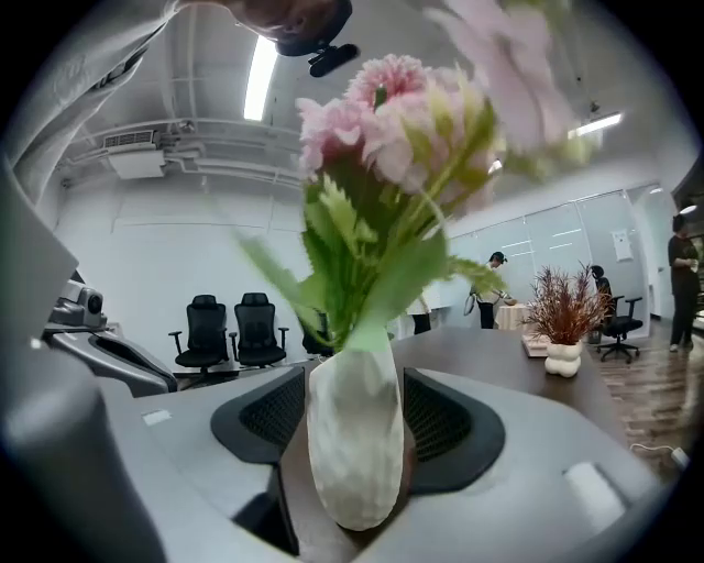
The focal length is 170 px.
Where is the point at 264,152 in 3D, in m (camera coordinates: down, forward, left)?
(-2.174, 2.117, 1.413)

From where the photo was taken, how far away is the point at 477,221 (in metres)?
2.942

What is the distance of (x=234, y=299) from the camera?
78.20 inches

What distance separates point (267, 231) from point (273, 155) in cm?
134.8

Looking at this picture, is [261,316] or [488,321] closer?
[261,316]

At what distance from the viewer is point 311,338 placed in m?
2.005

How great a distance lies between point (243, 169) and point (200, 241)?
1.151 metres

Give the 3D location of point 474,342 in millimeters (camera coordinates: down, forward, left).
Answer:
(269, 646, -576)

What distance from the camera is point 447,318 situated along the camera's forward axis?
357.1 cm

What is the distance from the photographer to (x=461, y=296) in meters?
3.283

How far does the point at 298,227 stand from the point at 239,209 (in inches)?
38.02

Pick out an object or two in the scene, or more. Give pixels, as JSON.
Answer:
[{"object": "vase", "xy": [353, 463]}]

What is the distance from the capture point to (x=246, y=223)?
2.157 m

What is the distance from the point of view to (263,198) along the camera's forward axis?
2.302 m

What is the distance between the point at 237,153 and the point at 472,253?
4.756 meters

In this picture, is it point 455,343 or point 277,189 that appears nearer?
point 455,343

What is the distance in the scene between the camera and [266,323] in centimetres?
197.6

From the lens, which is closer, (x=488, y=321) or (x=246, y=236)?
(x=246, y=236)
